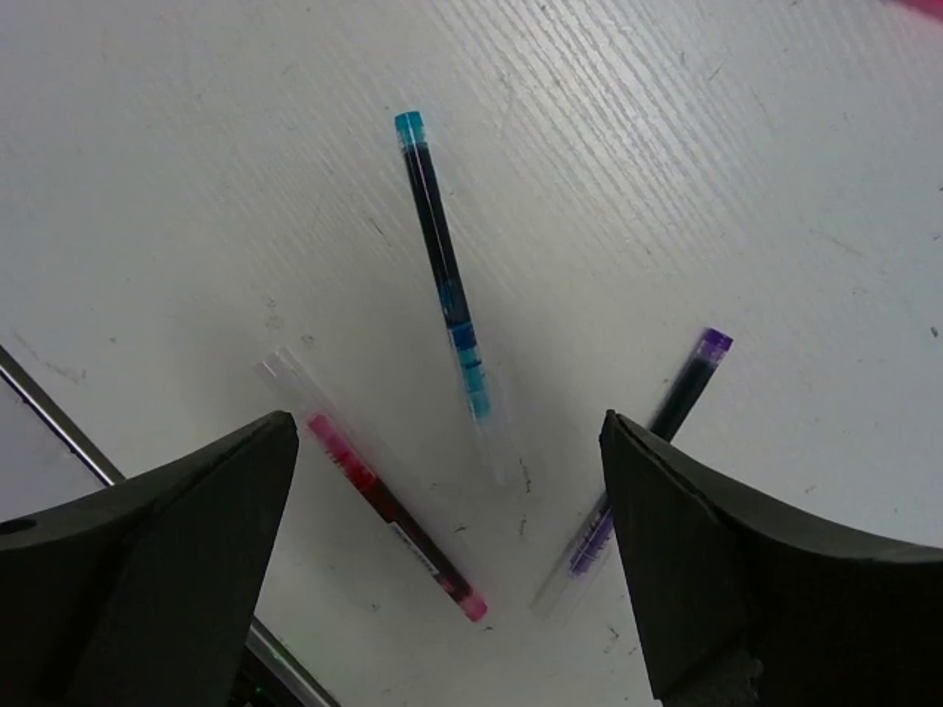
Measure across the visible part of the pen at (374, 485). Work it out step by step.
True span: about 14.4 cm
Edge pixels: (269, 355), (481, 617)
Span in pixels = sqrt((481 - 269)^2 + (617 - 355)^2) = 337 px
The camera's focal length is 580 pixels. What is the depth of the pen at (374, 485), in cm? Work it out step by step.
Depth = focal length * true span / span in pixels = 580 * 14.4 / 337 = 24.8 cm
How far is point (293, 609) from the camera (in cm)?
26.0
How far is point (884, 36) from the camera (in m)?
0.187
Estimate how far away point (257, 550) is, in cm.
12.5
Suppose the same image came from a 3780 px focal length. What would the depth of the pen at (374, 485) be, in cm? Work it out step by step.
Depth = focal length * true span / span in pixels = 3780 * 14.4 / 337 = 161.5 cm
